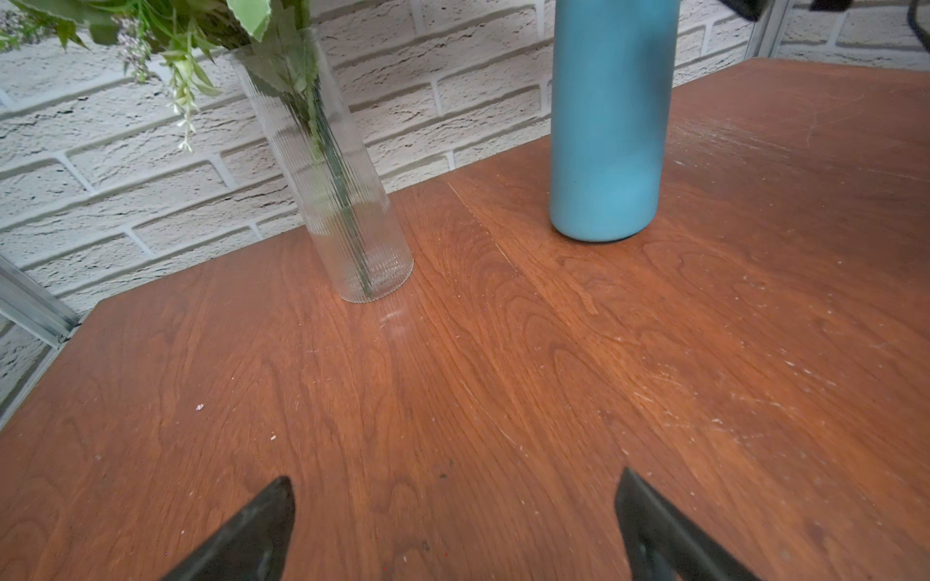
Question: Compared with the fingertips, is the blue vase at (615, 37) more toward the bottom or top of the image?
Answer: Top.

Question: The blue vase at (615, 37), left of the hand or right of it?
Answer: Right.

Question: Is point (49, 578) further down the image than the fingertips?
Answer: Yes.

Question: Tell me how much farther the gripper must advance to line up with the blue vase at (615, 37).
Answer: 211 millimeters.

